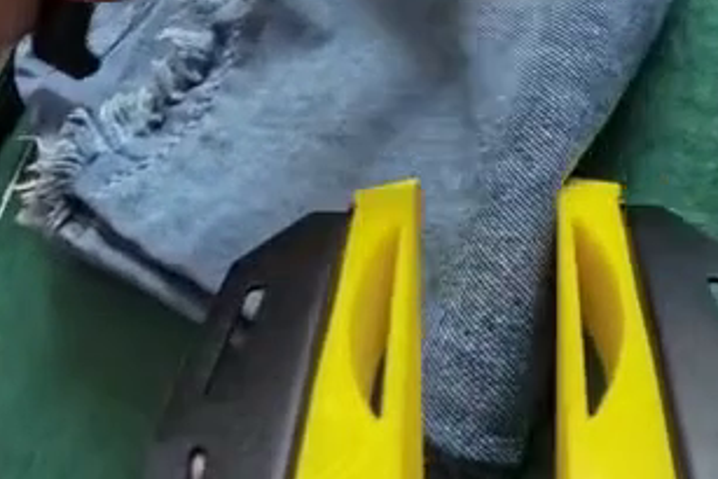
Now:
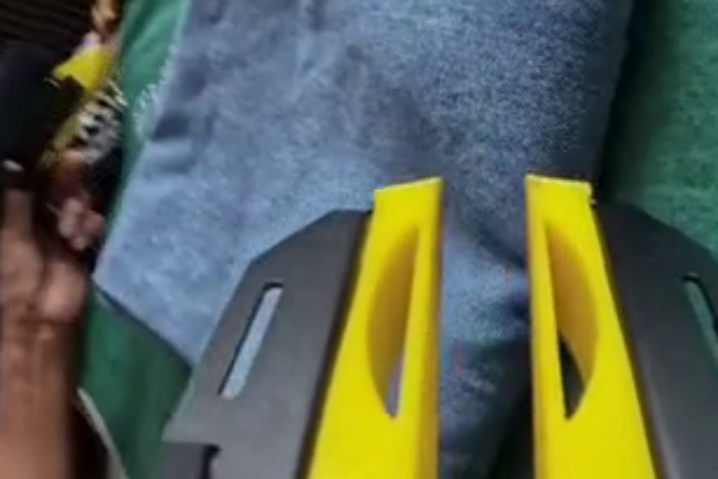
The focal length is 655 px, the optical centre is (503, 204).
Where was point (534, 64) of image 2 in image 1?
moved
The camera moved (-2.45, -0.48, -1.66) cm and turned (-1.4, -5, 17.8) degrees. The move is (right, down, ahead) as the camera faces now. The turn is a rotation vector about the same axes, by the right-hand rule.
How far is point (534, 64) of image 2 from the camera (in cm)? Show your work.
Match in image 1: it moved, so can't triangulate
Depth by eye: about 23.0 cm
